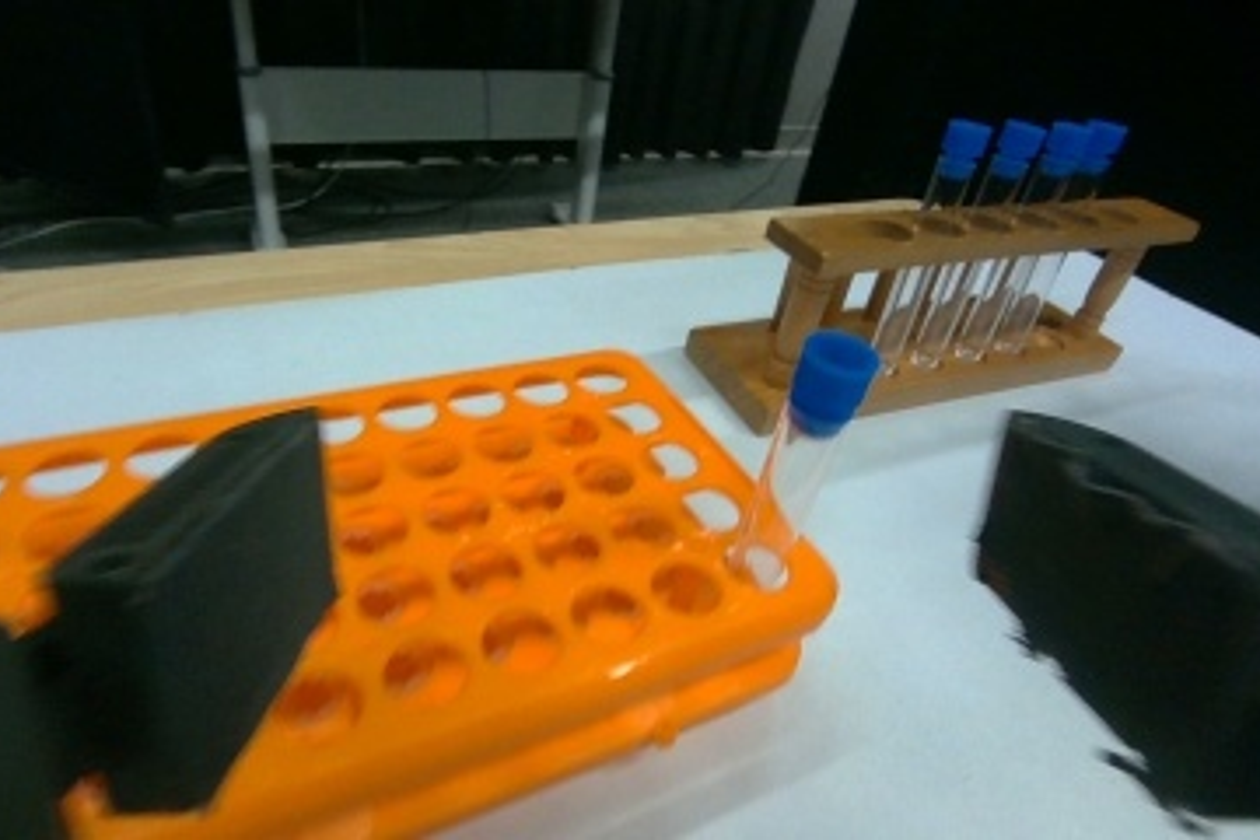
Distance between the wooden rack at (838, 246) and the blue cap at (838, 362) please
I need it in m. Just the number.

0.145

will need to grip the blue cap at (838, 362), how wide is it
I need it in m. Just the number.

0.015

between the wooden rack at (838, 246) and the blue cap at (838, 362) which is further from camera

wooden rack

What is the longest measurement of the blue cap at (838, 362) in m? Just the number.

0.022

